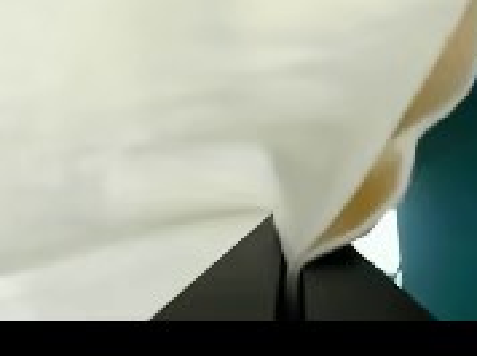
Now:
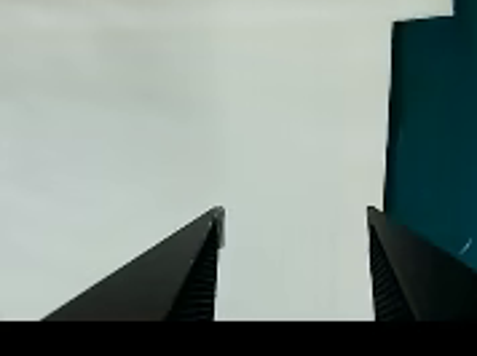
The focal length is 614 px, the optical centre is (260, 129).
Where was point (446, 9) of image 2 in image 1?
out of view
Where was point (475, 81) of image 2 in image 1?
out of view
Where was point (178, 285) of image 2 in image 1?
on the gripper
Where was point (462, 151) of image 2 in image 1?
out of view
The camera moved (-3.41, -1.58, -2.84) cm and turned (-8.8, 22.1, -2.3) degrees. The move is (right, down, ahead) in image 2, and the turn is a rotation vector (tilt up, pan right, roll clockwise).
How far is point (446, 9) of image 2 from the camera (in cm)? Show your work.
Same point in image 1: out of view, so can't triangulate
Depth by eye ~ 24.7 cm
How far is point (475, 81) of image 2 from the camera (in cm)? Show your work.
Same point in image 1: out of view, so can't triangulate
Depth by eye ~ 25.5 cm
